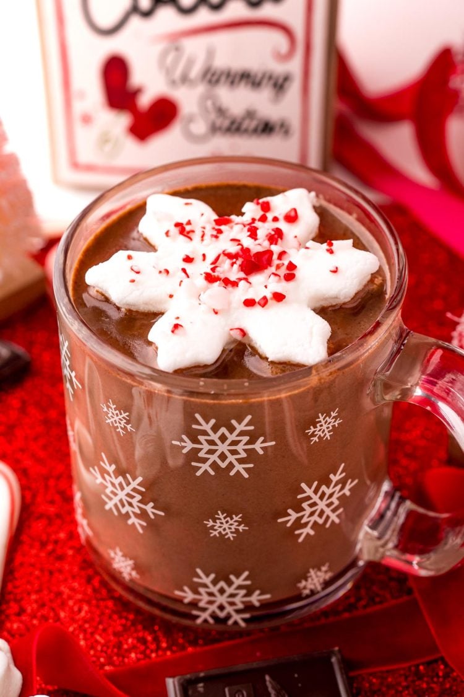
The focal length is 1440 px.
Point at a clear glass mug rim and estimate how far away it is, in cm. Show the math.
Position in the image: (217, 382)
Edges: (59, 301), (406, 279)
Apparent size = sqrt((406 - 59)**2 + (301 - 279)**2) = 348 px
Actual size ~ 8.6 cm
Depth = focal length * actual size / apparent size = 1440 * 8.6 / 348 = 35.6 cm
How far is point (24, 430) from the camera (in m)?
0.457
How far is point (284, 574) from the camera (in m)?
0.387
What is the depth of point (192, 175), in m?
0.411
